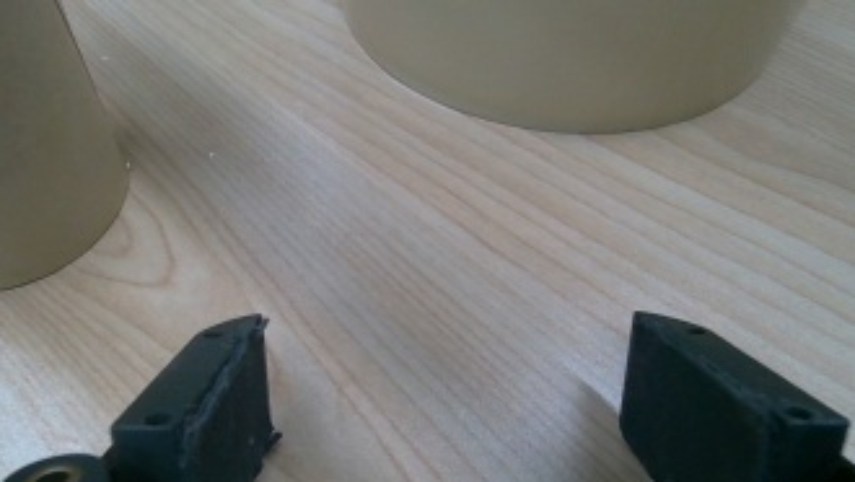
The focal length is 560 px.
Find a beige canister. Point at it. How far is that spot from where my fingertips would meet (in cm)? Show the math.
Where the fingertips would meet: at (442, 354), depth ≈ 11.2 cm
Beige canister: at (566, 66), depth ≈ 12.9 cm
Forward = object depth − fingertip depth = 12.9 − 11.2 = 1.7 cm
Right of the fingertips ≈ 3.0 cm
Down from the fingertips ≈ -6.5 cm
Distance = √(forward² + right² + down²) = √(1.7² + 3.0² + (-6.5)²) = 7.4 cm
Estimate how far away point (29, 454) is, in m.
0.10
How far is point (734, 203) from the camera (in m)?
0.13
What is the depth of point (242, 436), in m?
0.08
